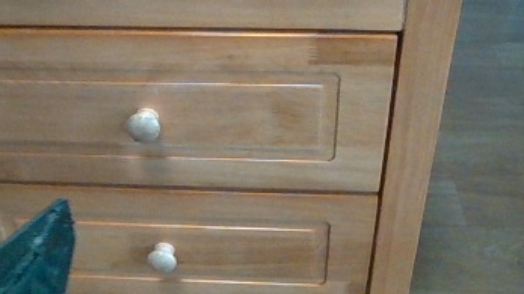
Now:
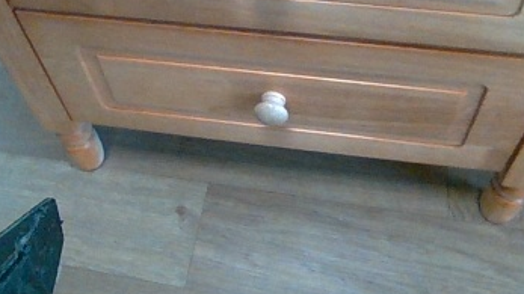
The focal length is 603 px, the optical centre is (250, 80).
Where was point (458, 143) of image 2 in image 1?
[321, 281]
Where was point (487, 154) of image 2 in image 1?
[347, 289]
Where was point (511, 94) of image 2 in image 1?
[349, 227]
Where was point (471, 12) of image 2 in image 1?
[302, 159]
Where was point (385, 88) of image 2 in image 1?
[253, 231]
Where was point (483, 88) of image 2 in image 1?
[327, 224]
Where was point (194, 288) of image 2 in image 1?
out of view
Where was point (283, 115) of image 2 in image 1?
[171, 261]
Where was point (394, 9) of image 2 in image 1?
[247, 161]
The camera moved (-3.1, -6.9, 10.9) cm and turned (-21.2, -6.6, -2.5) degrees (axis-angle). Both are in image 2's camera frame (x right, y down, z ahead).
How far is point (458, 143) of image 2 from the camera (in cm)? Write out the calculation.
Match in image 1: (321, 281)
Lens distortion: small
Corrected for the turn = (321, 281) rotated by (21.2, 6.6, 2.5) degrees = (384, 57)
Disparity in y = 57 - 143 = -86 px
Pixels from centre = 57 - 80 = -23 px
Depth = (focal length · move down - pixels from centre · move ahead) / disparity = (603 · (-6.9) - (-23) · 10.9) / (-86) = (-4160.7 - (-250.7)) / (-86) = -3910 / (-86) = 45.5 cm
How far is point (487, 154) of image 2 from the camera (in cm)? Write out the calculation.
Match in image 1: (347, 289)
Lens distortion: small
Corrected for the turn = (347, 289) rotated by (21.2, 6.6, 2.5) degrees = (409, 65)
Disparity in y = 65 - 154 = -89 px
Pixels from centre = 65 - 80 = -15 px
Depth = (focal length · move down - pixels from centre · move ahead) / disparity = (603 · (-6.9) - (-15) · 10.9) / (-89) = (-4160.7 - (-163.5)) / (-89) = -3997.2 / (-89) = 44.9 cm
